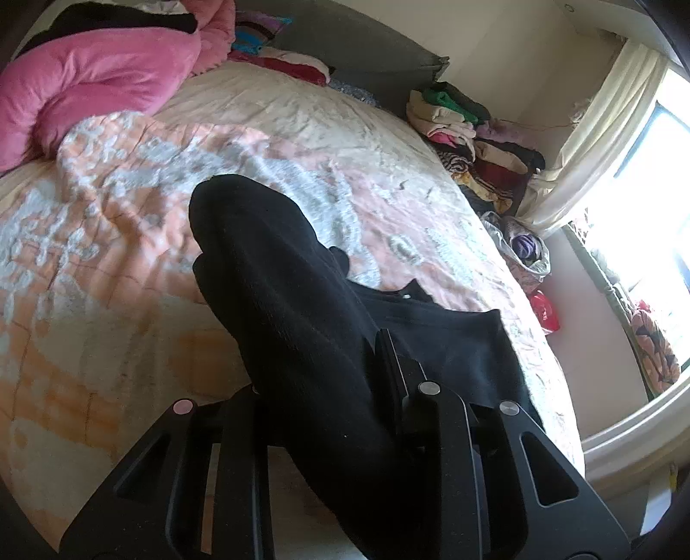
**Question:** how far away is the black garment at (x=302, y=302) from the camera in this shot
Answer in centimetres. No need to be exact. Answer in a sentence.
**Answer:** The black garment at (x=302, y=302) appears at a camera distance of 10 centimetres.

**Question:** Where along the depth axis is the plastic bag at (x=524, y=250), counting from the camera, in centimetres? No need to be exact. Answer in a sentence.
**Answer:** The distance between the lens and the plastic bag at (x=524, y=250) is 127 centimetres.

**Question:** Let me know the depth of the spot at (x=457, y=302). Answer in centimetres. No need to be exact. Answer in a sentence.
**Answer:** Looking through the camera, the spot at (x=457, y=302) is about 38 centimetres away.

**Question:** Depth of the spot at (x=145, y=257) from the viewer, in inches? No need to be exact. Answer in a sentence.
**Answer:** The depth of the spot at (x=145, y=257) is 7 inches.

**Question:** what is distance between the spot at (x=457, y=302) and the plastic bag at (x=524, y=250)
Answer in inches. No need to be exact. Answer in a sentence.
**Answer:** distance from the spot at (x=457, y=302) to the plastic bag at (x=524, y=250) is roughly 49 inches

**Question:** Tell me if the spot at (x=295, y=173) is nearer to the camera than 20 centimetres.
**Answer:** no

